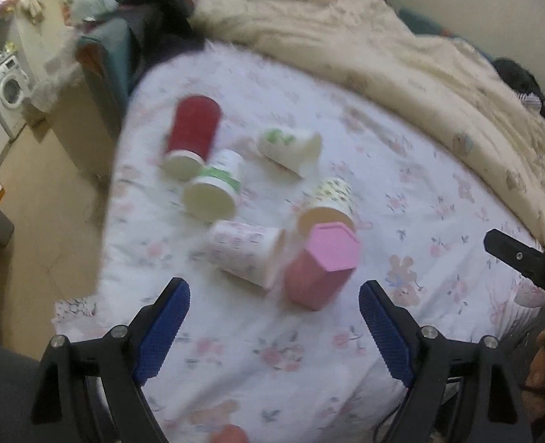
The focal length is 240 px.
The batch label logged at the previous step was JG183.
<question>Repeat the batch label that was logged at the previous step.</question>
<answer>The batch label logged was JG183.</answer>
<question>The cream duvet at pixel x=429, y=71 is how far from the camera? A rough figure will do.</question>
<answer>About 521 millimeters</answer>
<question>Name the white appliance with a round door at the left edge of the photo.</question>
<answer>A front-loading washing machine</answer>
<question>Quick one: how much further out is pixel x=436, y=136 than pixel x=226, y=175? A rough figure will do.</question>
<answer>About 136 millimeters</answer>
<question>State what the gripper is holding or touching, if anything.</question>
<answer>The gripper isn't holding anything; its jaws are open and empty.</answer>
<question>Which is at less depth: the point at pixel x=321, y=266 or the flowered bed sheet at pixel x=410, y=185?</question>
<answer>The point at pixel x=321, y=266</answer>
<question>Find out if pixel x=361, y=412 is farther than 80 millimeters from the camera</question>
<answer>Yes</answer>
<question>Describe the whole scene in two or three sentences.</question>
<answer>Several cup-like objects, some plain and some banded or dotted, lie grouped together on a pale sheet with a floral print. A cream cover with small flowers is bunched along the far side, and a front-loading washing machine is partly visible at the upper left. Dark gripper parts reach in from the bottom of the view.</answer>
